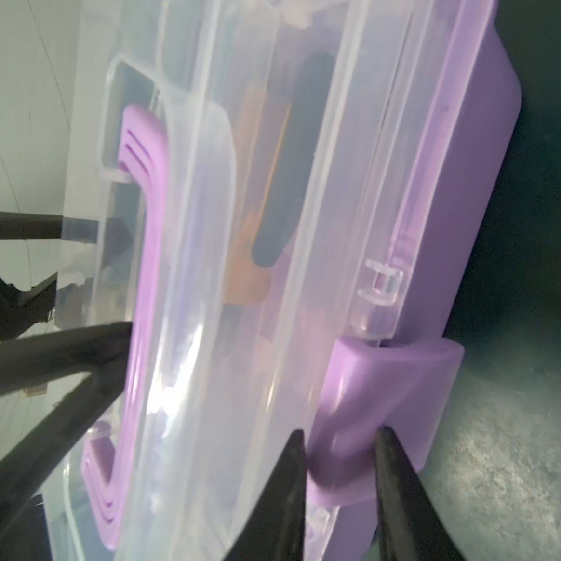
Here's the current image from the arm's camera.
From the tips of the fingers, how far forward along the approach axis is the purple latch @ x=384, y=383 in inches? 0.4 in
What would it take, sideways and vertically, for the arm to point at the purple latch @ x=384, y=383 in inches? Right 0.6 in, up 0.7 in
